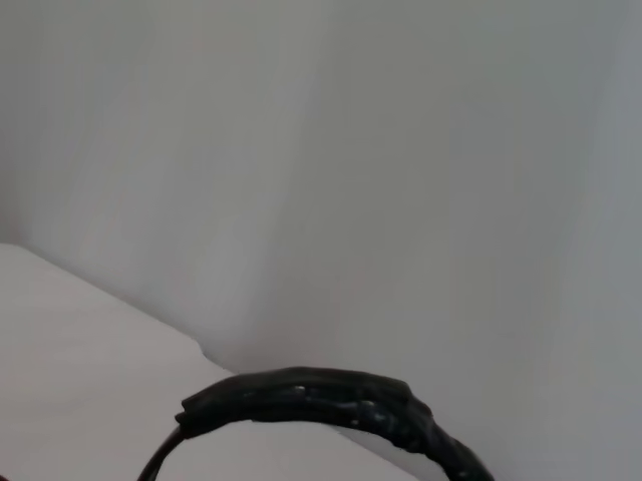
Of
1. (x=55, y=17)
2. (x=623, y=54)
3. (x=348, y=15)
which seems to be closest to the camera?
(x=623, y=54)

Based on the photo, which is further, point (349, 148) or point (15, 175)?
point (15, 175)

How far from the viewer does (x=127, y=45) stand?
0.748 m

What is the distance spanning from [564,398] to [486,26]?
0.292 metres

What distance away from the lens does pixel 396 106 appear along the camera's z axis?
0.534 meters

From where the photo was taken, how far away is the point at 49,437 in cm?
41.8

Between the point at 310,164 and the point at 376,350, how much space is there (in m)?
0.189

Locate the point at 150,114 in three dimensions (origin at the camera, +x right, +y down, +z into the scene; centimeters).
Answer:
(-21.0, -15.2, 72.6)

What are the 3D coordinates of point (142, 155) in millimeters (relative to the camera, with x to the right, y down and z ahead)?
(-224, -104, 738)

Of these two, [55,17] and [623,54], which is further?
[55,17]

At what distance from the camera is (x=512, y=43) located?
18.51 inches

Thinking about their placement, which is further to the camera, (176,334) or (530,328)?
(176,334)

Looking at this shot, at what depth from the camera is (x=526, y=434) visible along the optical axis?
1.535 feet

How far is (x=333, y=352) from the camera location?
57.5cm

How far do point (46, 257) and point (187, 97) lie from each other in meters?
0.347

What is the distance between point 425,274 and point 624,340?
0.159 m

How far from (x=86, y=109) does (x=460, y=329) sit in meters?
0.573

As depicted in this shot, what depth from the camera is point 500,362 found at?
18.91 inches

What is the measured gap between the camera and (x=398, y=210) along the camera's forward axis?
53.5 cm

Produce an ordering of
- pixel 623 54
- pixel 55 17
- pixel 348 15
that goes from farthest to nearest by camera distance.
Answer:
pixel 55 17
pixel 348 15
pixel 623 54

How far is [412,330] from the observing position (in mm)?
526

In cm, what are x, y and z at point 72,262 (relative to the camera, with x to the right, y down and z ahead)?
(-34.4, 2.7, 82.7)

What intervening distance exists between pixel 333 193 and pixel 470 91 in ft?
0.518
